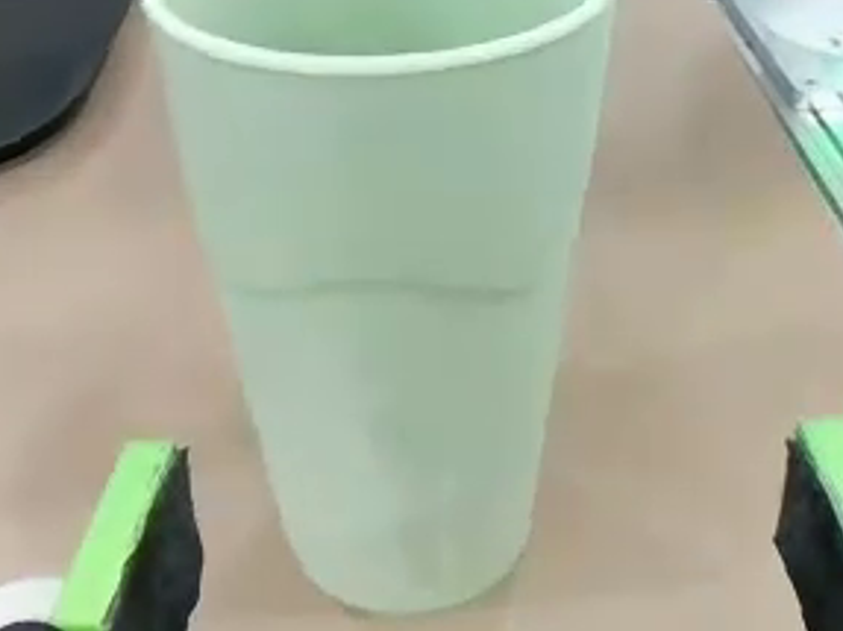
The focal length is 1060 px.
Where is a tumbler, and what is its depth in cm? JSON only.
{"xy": [386, 233], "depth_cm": 17.7}
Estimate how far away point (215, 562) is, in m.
0.26
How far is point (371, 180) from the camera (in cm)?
17.0
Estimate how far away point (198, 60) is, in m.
0.17
